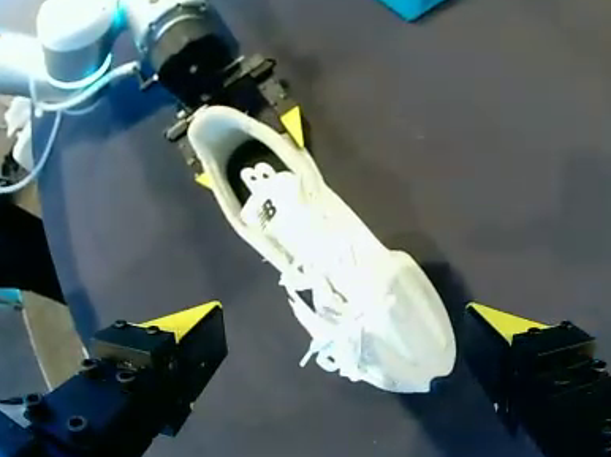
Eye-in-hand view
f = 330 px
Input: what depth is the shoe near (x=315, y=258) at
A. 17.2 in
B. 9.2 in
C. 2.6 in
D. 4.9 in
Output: B.
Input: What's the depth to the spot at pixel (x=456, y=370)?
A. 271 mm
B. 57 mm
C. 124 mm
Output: A.
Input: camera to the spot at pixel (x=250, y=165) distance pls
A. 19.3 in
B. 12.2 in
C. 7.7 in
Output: B.
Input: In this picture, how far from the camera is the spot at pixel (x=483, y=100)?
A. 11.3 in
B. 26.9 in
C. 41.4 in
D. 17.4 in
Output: A.
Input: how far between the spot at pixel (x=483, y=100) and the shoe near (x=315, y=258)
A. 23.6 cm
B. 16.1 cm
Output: A.
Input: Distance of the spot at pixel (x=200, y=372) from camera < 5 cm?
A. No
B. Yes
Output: A.
